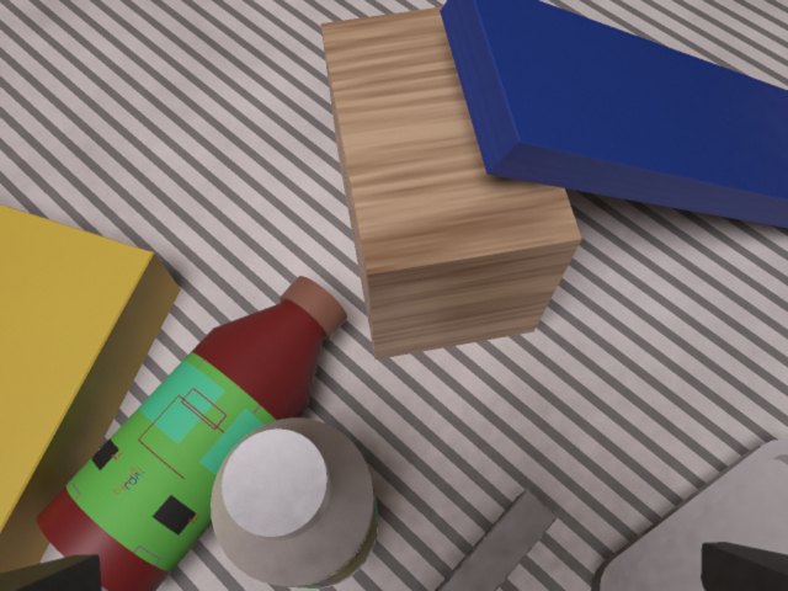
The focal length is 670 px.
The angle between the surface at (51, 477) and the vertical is 0 degrees.
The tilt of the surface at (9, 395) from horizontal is 0 degrees.
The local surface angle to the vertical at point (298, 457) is 90 degrees.
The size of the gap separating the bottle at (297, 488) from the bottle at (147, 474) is 0.3 centimeters.
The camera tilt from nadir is 24 degrees.
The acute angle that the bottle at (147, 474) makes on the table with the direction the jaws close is 52 degrees.
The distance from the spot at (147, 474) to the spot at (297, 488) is 9.1 centimeters.
